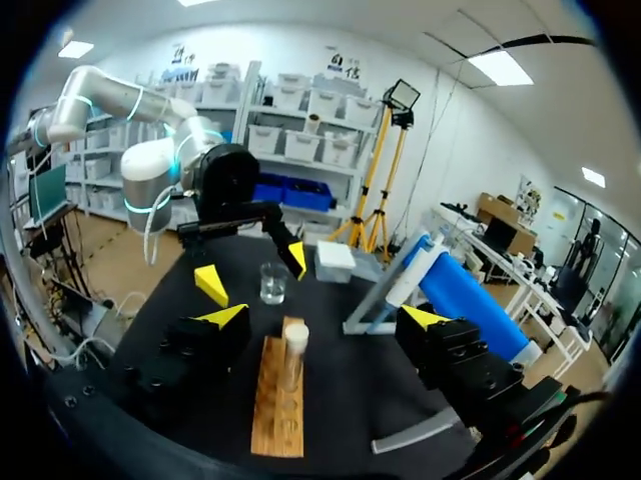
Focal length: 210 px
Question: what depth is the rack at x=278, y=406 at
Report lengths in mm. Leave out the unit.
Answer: 196

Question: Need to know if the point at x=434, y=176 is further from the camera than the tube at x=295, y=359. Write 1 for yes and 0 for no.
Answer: 1

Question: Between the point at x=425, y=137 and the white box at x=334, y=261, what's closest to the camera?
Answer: white box at x=334, y=261

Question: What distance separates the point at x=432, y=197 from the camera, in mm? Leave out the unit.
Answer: 2572

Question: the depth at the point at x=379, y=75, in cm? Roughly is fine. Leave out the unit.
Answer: 186

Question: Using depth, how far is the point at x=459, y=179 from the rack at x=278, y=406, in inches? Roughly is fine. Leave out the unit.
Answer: 125

